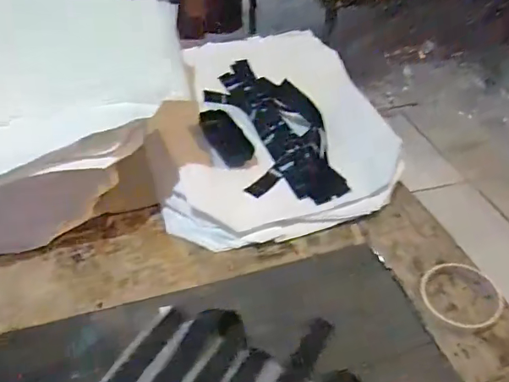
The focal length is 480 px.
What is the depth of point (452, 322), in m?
0.54
